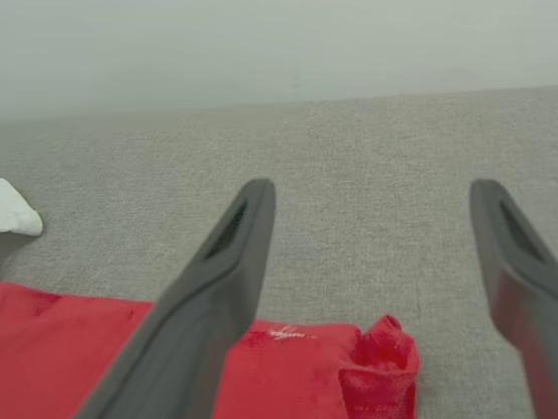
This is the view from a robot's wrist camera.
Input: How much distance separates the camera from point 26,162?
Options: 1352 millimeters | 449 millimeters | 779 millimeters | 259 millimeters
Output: 449 millimeters
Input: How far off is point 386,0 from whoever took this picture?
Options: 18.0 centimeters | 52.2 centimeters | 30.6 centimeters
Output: 52.2 centimeters
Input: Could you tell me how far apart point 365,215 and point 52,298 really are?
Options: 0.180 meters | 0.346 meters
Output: 0.180 meters
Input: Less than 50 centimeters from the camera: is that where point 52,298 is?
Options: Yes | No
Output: Yes
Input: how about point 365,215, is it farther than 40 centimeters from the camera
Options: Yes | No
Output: No
